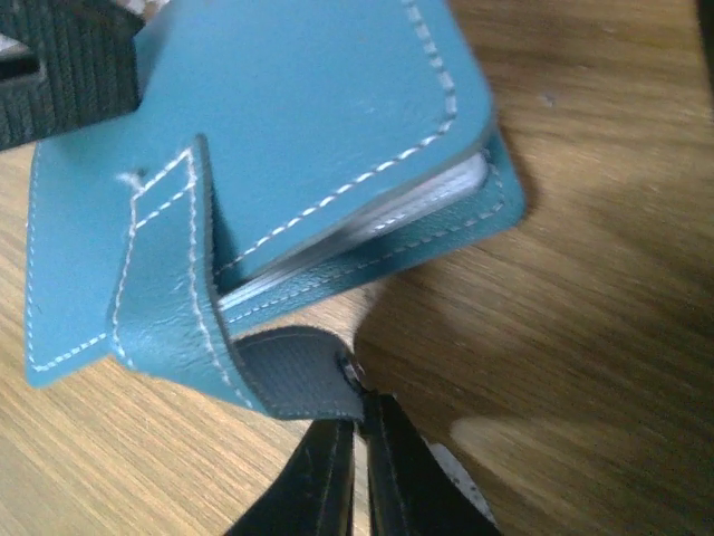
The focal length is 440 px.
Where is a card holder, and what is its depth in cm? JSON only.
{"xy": [310, 150], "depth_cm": 5.8}
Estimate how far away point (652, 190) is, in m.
0.072
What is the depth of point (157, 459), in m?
0.133
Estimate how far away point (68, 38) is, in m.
0.074
